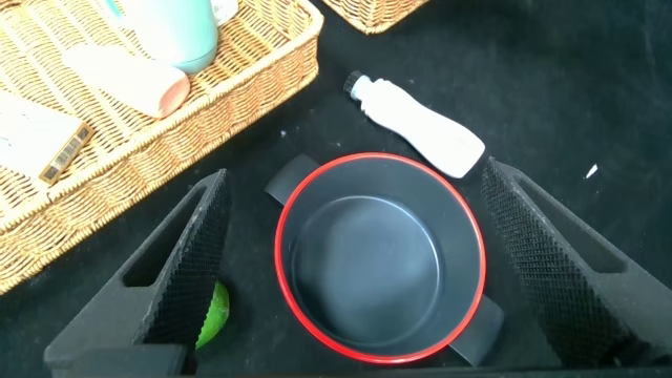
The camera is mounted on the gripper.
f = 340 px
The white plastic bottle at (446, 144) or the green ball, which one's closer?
The green ball.

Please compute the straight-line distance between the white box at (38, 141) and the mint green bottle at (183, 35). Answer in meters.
0.154 m.

